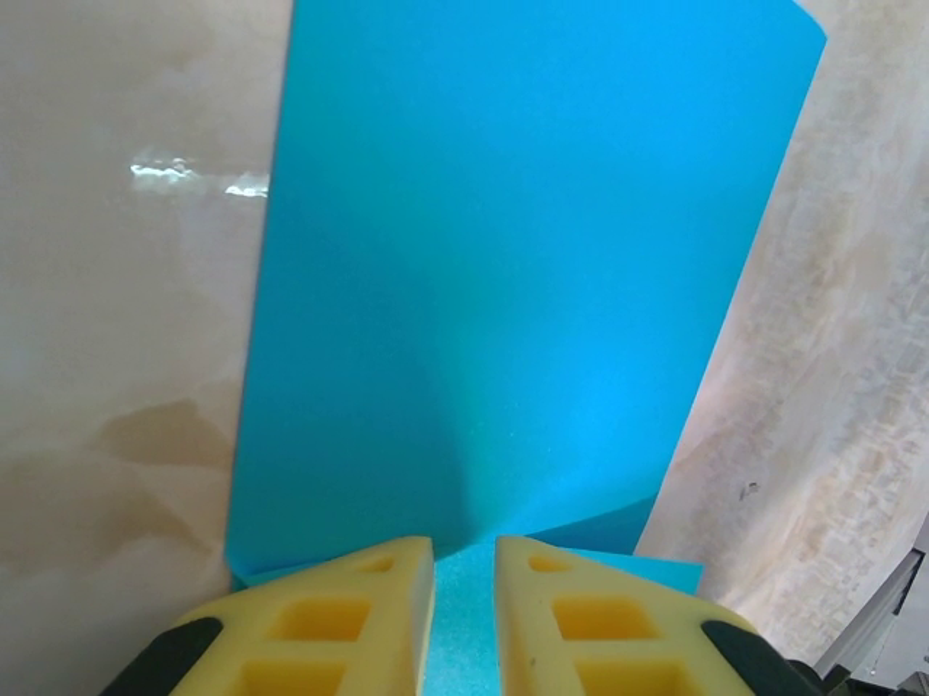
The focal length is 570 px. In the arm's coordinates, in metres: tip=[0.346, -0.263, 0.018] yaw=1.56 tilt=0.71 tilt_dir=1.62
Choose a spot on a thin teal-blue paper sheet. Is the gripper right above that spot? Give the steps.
Thin teal-blue paper sheet: at (520, 187)
Spot straight below the gripper: (449, 551)
Gap right in the picture ≈ 0.013 m
Gap up in the picture ≈ 0.058 m
Picture right, in the arm's axes = (cos(yaw), sin(yaw)) = (cos(1.56), sin(1.56)) = (0.011, 1.000)
Picture up, in the arm's axes = (-sin(yaw), cos(yaw)) = (-1.000, 0.011)
Move = gap right × picture right + gap up × picture up = 0.013 × (0.011, 1.000) + 0.058 × (-1.000, 0.011) = (-0.058, 0.014) m
Target = tip + move = (0.346, -0.263) + (-0.058, 0.014) = (0.288, -0.249) m
Distance to move = √((-0.058)² + 0.014²) = 0.060 m
Lined up (within 0.02 m)? 0.060 ≥ 0.02, so no
